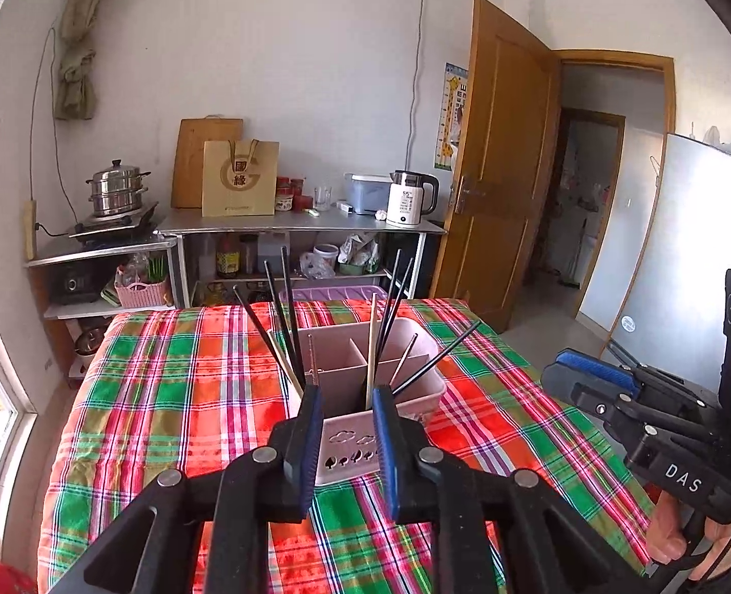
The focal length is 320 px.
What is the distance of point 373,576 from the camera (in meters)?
0.199

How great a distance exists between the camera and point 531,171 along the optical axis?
4.908 feet

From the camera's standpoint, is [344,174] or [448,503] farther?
[344,174]

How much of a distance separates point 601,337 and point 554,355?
0.864 meters

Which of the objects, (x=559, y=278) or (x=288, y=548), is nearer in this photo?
(x=288, y=548)

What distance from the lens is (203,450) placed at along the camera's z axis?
290mm

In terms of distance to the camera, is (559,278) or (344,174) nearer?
(344,174)

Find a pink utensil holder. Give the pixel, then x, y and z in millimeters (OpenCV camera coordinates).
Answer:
(355, 416), at (-8, 101, 254)

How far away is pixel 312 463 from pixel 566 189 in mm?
3883

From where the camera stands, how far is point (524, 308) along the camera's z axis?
253.6 centimetres

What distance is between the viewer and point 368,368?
11.04 inches

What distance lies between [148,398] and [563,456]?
1.918ft

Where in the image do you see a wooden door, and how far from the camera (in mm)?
(498, 160), 1342 mm

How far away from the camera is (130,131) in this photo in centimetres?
102.0

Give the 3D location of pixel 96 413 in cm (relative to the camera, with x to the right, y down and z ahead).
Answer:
(-35.3, 14.9, 27.9)

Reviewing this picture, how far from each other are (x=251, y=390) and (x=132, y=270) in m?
0.971

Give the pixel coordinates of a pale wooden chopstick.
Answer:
[371, 349]

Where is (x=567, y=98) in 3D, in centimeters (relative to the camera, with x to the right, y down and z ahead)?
(203.4, -200.0, 218.4)

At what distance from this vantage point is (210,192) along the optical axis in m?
1.098

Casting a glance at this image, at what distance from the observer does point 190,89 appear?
1.064 meters

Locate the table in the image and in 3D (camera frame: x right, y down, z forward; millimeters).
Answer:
[160,405], at (-265, 139, 328)
